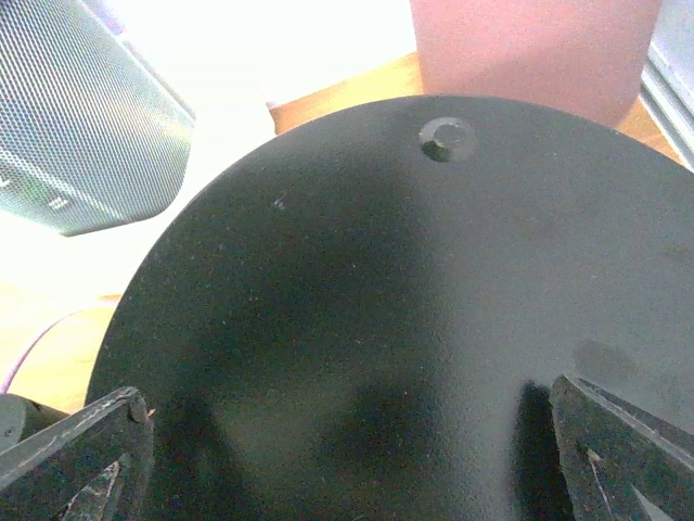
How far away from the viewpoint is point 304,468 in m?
0.100

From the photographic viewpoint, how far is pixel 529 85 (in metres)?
0.347

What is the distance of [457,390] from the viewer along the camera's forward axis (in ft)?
0.333

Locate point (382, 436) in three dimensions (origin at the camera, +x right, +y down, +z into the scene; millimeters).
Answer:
(8, 41, 100)

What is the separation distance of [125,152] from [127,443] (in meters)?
0.372

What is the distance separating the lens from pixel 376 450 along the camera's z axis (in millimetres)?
98

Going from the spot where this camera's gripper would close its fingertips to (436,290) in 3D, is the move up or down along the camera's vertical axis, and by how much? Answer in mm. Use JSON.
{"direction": "up", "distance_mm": 25}

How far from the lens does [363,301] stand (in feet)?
0.386

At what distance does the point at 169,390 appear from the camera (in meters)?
0.115

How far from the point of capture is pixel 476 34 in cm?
32.3

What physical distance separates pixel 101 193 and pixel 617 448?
43.8 centimetres

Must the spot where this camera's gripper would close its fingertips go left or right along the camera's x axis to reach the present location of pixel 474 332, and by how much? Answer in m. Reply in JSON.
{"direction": "right", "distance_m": 0.031}

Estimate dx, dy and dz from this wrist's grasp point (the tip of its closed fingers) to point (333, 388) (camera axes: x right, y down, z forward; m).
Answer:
(-0.004, -0.001, 0.012)

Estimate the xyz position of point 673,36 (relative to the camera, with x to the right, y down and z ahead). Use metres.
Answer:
(0.344, -0.239, 0.445)

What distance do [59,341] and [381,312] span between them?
59.6cm

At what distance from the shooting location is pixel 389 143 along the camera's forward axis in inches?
5.66

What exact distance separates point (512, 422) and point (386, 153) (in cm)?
9.0

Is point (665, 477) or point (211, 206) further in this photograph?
point (211, 206)

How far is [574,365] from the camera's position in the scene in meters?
0.099

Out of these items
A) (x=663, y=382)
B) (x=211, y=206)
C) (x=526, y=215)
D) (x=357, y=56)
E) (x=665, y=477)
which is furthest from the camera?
(x=357, y=56)

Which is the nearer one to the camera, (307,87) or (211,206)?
(211,206)

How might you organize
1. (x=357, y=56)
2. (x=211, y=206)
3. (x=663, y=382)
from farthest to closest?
(x=357, y=56)
(x=211, y=206)
(x=663, y=382)

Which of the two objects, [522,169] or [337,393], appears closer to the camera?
[337,393]

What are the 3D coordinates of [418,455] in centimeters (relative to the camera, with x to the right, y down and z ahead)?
(1.6, 4.4, 9.6)

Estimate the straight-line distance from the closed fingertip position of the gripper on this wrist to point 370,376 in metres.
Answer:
0.013

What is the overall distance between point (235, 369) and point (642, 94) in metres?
0.501

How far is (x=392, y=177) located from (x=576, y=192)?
0.055 m
